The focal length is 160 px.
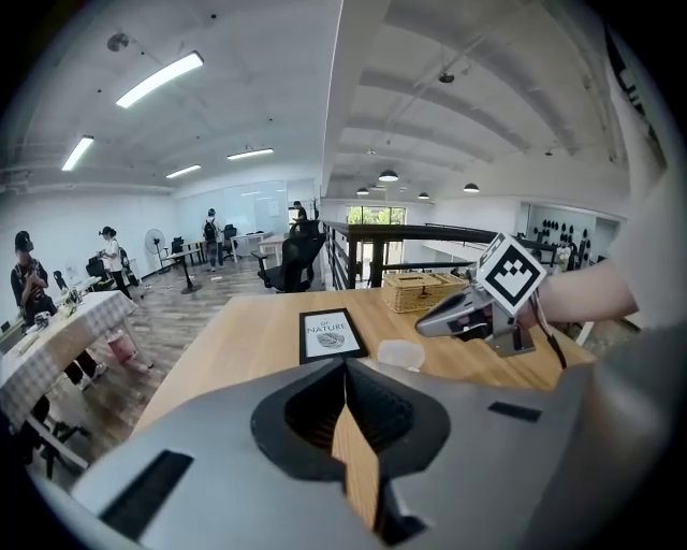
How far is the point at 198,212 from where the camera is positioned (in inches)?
175.82

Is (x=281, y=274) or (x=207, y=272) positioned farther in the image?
(x=207, y=272)

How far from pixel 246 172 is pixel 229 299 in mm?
4511

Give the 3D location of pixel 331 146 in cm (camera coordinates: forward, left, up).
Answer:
(212.8, 17.8, 203.3)

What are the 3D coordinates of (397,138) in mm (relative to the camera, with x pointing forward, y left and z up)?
(3796, -1630, 4111)

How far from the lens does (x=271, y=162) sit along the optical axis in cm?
432.3

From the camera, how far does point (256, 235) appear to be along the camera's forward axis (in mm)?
4693

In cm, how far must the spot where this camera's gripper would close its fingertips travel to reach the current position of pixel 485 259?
20.3

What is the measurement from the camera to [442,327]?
8.41 inches

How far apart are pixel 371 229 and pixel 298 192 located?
5118mm

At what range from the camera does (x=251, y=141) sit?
363.5 cm

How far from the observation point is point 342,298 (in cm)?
64.1

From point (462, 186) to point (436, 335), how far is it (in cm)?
822.5

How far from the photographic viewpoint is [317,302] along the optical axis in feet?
2.001

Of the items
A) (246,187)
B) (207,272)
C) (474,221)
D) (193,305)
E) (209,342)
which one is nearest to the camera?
(209,342)

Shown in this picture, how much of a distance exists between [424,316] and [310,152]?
5750 mm

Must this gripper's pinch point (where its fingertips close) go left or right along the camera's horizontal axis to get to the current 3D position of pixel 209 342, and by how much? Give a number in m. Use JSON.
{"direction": "left", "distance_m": 0.388}

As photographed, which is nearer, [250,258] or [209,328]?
[209,328]

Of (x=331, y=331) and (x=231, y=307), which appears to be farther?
(x=231, y=307)

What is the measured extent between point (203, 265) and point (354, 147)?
632.3cm

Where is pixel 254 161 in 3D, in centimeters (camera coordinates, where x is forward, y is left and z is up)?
(420.6, 282.1, 371.7)

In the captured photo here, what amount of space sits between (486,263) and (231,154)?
6.623 m

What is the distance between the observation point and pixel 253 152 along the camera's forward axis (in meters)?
3.343

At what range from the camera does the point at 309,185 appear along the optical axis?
16.199ft

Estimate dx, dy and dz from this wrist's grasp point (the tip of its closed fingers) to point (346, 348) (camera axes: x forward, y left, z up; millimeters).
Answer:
(259, -1, -119)

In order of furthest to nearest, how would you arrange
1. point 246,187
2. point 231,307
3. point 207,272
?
point 246,187
point 207,272
point 231,307

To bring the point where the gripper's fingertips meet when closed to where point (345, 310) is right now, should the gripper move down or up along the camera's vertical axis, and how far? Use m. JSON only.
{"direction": "down", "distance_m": 0.060}
